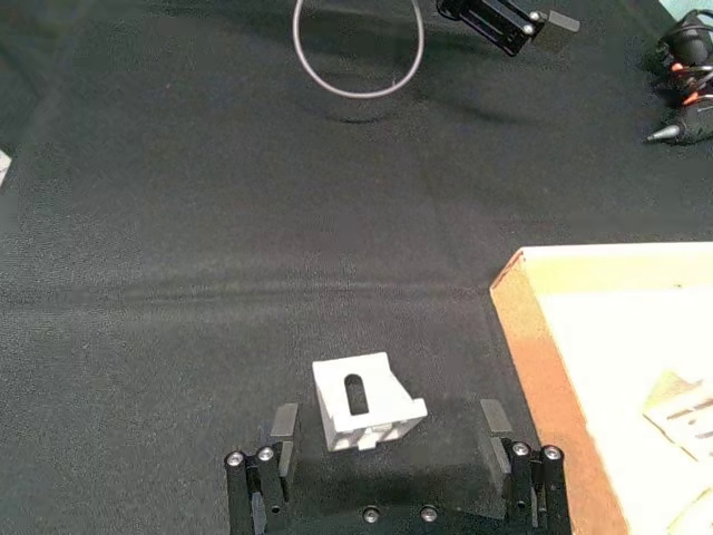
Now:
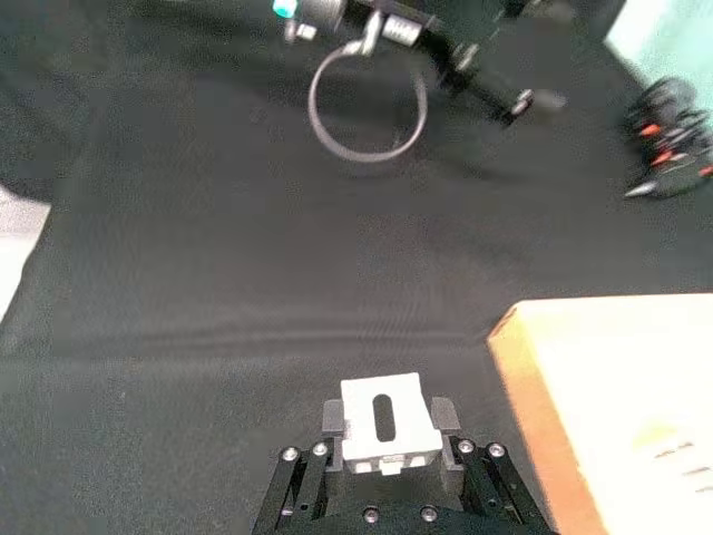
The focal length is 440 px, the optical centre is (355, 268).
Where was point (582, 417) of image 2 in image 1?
[588, 375]
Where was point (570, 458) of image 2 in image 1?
[573, 417]
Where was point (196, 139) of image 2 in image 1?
[174, 78]
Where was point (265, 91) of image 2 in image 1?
[252, 27]
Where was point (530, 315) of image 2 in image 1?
[536, 262]
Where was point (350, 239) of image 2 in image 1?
[339, 183]
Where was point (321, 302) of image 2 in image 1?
[305, 250]
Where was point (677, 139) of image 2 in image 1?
[706, 79]
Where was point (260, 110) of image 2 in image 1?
[245, 47]
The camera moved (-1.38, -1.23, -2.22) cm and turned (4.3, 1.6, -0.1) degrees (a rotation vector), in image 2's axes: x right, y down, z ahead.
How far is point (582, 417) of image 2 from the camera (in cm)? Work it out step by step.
Match in image 1: (588, 375)
Lens distortion: small
Corrected for the turn = (588, 375) rotated by (-4.3, -1.6, 0.1) degrees = (577, 409)
Parallax in y = 409 - 417 = -8 px, too small to triangulate
Estimated depth ≈ 25.1 cm
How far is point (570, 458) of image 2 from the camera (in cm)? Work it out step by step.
Match in image 1: (573, 417)
Lens distortion: small
Corrected for the turn = (573, 417) rotated by (-4.3, -1.6, 0.1) degrees = (564, 453)
Parallax in x = 564 - 570 = -6 px, too small to triangulate
Estimated depth ≈ 20.0 cm
